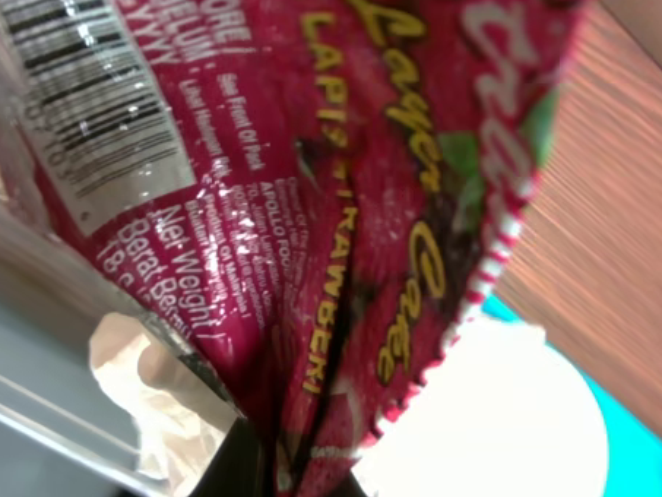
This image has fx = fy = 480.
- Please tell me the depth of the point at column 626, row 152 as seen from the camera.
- approximately 0.329m
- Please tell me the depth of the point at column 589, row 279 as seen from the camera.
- approximately 0.336m
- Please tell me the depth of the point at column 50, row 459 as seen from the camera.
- approximately 0.257m
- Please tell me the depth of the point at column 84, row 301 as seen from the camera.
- approximately 0.241m
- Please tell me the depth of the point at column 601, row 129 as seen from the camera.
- approximately 0.322m
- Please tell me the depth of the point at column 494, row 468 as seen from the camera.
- approximately 0.331m
